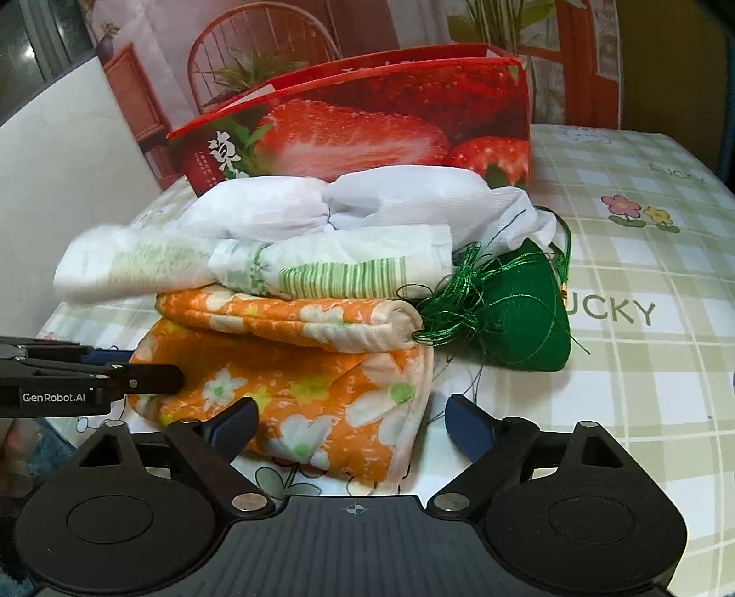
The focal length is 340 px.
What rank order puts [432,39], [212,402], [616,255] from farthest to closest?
[432,39]
[616,255]
[212,402]

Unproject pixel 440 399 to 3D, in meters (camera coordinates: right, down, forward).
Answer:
(0.044, 0.040, 0.166)

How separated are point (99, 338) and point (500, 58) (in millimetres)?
432

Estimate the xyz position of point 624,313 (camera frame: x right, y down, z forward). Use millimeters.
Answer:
(170, -3, 166)

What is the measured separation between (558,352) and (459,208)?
9.2 cm

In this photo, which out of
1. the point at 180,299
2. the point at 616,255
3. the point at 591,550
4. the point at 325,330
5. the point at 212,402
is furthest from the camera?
the point at 616,255

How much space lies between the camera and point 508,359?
6.10 inches

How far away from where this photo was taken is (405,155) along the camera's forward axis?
0.232m

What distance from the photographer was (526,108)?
17.7cm

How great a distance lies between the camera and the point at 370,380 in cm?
15.0

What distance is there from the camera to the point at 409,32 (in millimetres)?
433

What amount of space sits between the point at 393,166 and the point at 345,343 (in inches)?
5.81

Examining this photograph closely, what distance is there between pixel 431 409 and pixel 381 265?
75mm

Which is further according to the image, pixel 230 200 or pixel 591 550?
pixel 230 200

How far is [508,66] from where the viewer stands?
15.8 centimetres

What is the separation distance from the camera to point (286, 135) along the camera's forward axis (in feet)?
0.788

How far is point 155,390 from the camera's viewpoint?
156 millimetres

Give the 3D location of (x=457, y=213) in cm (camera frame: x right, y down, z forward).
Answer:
(5.7, -5.8, 17.6)

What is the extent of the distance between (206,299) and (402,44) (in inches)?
22.73

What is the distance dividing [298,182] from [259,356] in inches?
5.61

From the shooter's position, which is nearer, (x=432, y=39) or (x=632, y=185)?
(x=632, y=185)

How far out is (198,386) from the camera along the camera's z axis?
0.163m

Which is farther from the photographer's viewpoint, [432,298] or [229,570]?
[432,298]
